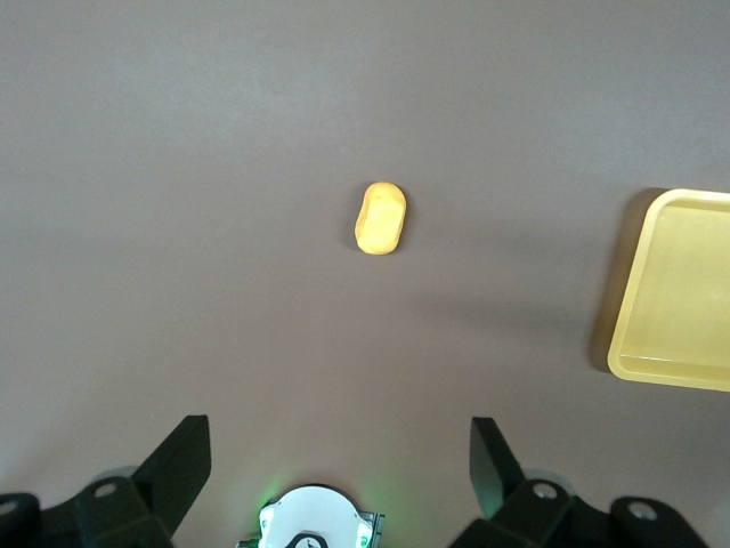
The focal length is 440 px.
Any idea how wide the potato is?
=> 5.9 cm
